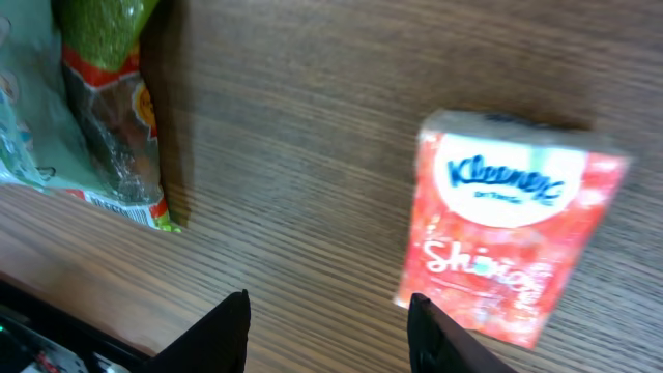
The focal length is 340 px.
Operator: Which direction and how far sideways to align the fingertips with the red packet at x=519, y=179? Reply in plain English.
Robot: Should be 2.0 in to the right.
Operator: Using the camera on my hand, how far up or down is the red packet at x=519, y=179 from where I point? Reply in plain English.
Robot: 1.4 in up.
Operator: How far past the fingertips, in the pointing direction, is the red packet at x=519, y=179? Reply in plain English.
Robot: About 0.5 in along the axis.
